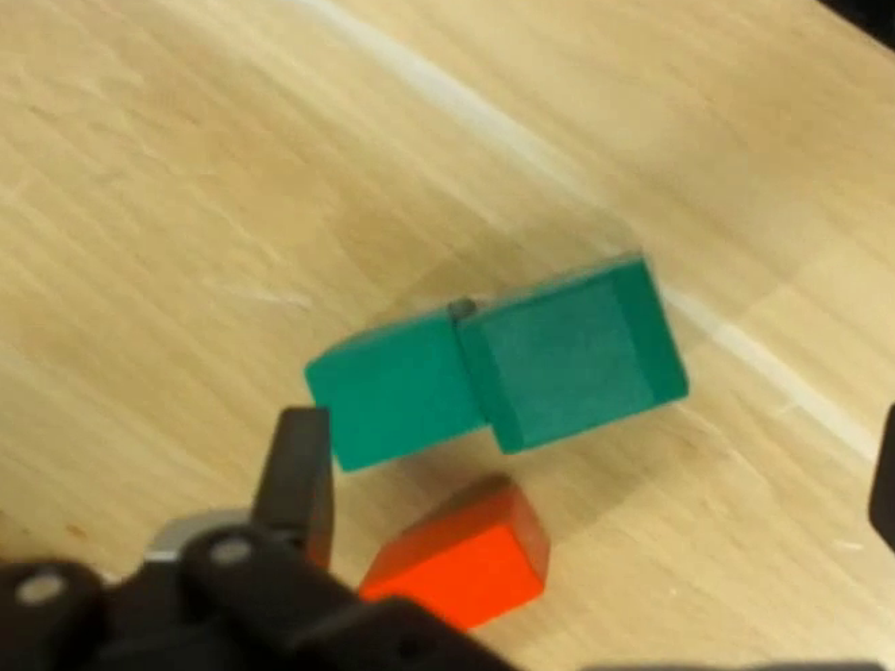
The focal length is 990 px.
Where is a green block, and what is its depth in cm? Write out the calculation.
Location: (568, 344)
Endpoints: (475, 387), (665, 322)
Size in the image = √((665 - 475)² + (387 - 322)²) = 201 px
Real size ≈ 3.7 cm
Distance from the camera = focal length × real size / size in the image = 990 × 3.7 / 201 = 18.2 cm
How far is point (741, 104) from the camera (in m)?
0.208
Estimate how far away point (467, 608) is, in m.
0.208
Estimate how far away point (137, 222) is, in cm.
23.2
